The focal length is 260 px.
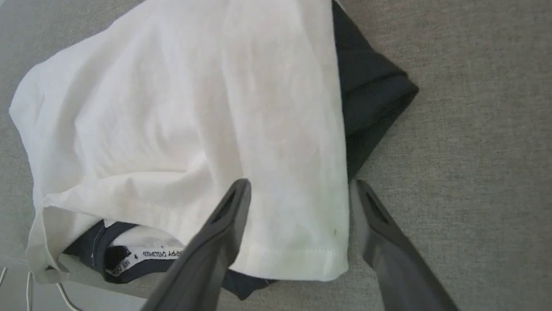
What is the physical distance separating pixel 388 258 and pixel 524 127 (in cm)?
10.5

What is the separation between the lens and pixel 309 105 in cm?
12.2

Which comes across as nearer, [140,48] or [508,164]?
[508,164]

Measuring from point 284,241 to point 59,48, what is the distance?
1.057 ft

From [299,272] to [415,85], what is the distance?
0.379 ft

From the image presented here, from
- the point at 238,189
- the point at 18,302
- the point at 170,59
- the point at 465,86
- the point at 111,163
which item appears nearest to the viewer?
the point at 238,189

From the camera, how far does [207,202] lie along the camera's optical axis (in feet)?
0.56

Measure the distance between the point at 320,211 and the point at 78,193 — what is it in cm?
18.5

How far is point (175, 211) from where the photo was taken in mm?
183

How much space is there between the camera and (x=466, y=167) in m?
0.12

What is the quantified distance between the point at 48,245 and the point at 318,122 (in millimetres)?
253

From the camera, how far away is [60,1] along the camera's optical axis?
1.090ft

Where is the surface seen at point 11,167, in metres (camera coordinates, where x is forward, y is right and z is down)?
(0.311, -0.299, 0.014)

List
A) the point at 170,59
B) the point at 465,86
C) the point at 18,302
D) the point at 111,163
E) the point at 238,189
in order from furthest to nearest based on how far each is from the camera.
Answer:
the point at 18,302 → the point at 111,163 → the point at 170,59 → the point at 465,86 → the point at 238,189

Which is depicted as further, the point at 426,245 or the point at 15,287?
the point at 15,287

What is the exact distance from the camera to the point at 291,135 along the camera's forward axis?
127 millimetres

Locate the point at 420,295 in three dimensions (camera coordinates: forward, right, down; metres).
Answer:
(0.059, 0.034, 0.033)

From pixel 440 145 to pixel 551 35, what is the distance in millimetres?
75

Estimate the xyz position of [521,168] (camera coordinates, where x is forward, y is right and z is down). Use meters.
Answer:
(0.112, 0.116, 0.006)

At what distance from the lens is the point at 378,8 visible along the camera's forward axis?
14.6 cm

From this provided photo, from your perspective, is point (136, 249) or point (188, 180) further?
point (136, 249)

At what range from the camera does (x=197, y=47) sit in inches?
6.06

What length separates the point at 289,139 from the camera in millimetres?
127
